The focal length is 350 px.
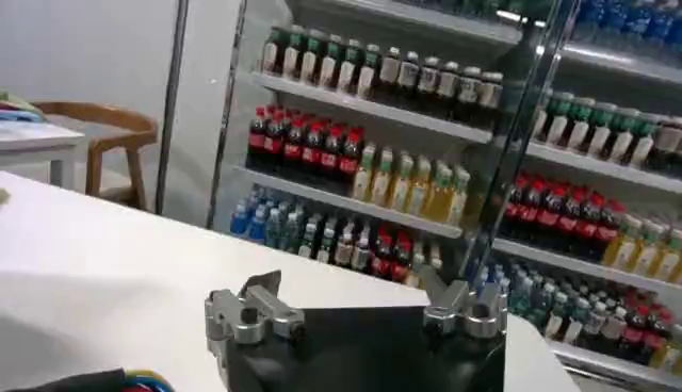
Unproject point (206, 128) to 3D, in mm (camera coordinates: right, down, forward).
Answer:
(-768, -412, 1945)

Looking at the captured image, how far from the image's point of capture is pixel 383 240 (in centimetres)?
136.0

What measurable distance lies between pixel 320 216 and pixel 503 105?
0.818 metres

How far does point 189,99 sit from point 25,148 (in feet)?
3.677

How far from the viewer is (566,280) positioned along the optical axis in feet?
4.769

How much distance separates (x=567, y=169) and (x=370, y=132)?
86.6 cm

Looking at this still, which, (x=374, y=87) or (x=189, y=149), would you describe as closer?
(x=374, y=87)

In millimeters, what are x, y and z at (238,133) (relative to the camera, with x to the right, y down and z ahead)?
(-578, -374, 1904)

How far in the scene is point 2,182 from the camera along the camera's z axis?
2.007 ft

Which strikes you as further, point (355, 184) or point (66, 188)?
point (355, 184)

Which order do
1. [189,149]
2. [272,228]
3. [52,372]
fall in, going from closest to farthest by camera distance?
[52,372], [272,228], [189,149]

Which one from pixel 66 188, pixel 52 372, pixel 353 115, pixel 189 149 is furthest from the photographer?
pixel 189 149

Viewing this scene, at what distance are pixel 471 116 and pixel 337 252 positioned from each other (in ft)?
2.325

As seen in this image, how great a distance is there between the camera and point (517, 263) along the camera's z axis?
1459 millimetres

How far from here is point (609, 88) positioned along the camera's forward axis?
1.365 metres

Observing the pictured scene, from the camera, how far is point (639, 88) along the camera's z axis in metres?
1.334

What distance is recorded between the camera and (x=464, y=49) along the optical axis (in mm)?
1454

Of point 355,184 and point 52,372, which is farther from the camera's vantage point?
point 355,184

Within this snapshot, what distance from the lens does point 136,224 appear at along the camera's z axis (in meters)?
0.585

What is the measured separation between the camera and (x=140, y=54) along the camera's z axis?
6.248 feet

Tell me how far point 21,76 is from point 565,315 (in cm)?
305.6

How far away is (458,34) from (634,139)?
0.709 metres

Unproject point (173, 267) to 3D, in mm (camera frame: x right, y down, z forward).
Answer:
(-240, 91, 490)
